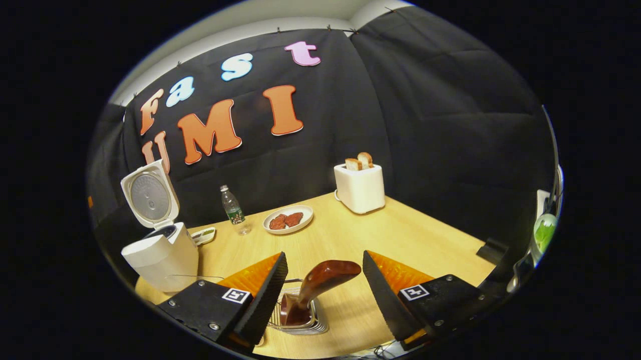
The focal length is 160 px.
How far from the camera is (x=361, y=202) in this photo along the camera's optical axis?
481 mm

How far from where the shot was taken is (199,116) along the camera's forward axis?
1.958ft

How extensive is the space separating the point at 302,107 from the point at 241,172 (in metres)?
0.489

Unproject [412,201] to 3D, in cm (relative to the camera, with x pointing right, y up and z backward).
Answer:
(50.6, -12.0, -79.1)

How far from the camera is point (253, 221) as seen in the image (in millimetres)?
659

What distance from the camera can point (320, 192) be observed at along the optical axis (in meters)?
0.865

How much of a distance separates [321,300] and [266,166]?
2.303 ft

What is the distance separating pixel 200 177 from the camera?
0.689 metres

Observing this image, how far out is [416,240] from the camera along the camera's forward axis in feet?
1.019

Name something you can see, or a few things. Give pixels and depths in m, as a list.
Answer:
- table (380, 225): 0.423 m

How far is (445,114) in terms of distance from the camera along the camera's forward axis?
1.575 ft

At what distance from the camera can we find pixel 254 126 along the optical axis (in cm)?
70.1

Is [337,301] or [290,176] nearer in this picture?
[337,301]

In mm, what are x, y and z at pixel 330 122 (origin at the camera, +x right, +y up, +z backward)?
(43, 355, -780)

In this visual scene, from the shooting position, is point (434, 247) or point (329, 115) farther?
point (329, 115)

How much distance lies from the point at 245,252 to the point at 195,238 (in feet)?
1.201

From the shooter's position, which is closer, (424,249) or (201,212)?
(424,249)

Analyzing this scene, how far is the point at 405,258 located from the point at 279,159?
2.330ft
